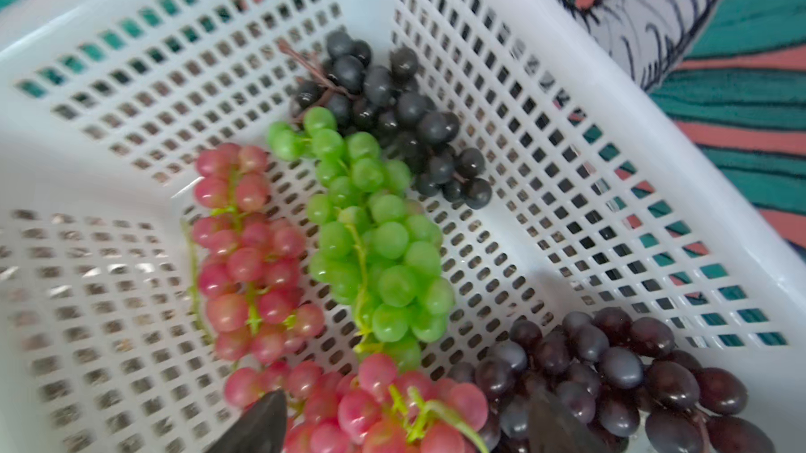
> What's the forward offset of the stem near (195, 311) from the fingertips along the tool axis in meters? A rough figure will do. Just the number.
0.08
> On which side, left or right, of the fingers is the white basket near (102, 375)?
left
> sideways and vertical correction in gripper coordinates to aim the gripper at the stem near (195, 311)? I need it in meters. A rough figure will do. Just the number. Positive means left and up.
[+0.13, -0.03]
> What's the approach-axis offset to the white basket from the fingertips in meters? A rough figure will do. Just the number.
0.03
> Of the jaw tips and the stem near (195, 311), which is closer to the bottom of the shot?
the jaw tips
